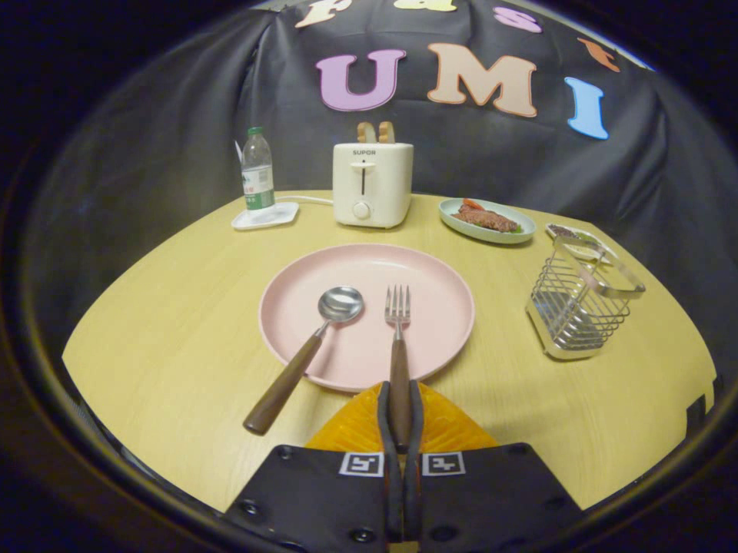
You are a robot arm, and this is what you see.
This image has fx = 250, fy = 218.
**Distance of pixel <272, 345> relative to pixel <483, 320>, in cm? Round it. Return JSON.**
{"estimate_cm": 21}

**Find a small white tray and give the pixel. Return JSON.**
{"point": [264, 216]}

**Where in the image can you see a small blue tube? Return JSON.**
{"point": null}

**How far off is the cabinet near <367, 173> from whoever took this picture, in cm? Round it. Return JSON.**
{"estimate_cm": null}

